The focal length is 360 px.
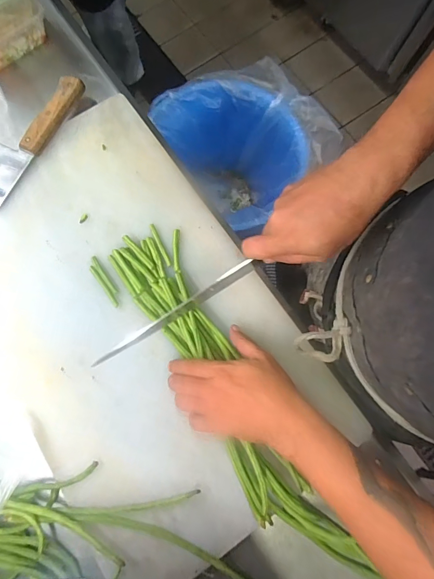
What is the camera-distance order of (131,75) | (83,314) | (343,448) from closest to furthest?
(343,448) < (83,314) < (131,75)

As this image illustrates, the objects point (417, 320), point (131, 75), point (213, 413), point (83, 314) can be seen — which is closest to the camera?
point (417, 320)

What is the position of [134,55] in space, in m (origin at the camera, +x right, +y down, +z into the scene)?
(-0.323, -0.916, 1.300)

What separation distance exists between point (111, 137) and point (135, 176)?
8.0cm

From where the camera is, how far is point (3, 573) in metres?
0.417

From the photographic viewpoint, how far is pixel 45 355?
0.471 metres

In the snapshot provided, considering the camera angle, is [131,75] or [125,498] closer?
[125,498]

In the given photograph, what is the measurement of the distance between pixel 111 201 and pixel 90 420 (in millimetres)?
292

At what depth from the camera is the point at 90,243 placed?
0.494 metres

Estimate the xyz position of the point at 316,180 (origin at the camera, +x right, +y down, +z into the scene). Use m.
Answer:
(0.091, -0.104, 0.336)

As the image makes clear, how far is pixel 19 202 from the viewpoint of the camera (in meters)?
0.491

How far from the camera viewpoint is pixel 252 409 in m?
0.387

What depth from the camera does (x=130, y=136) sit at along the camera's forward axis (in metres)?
0.522

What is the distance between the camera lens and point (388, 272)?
32.5cm

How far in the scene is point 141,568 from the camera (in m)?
0.419

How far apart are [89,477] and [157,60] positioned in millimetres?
1723

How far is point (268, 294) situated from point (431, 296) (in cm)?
23.5

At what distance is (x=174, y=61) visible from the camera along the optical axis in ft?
5.428

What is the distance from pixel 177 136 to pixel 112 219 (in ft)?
2.060

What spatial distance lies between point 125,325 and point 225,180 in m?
1.026

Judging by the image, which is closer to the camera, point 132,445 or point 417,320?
point 417,320

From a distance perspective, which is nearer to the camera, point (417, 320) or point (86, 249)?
point (417, 320)

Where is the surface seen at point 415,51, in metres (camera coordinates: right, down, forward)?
(0.708, -0.864, 1.267)
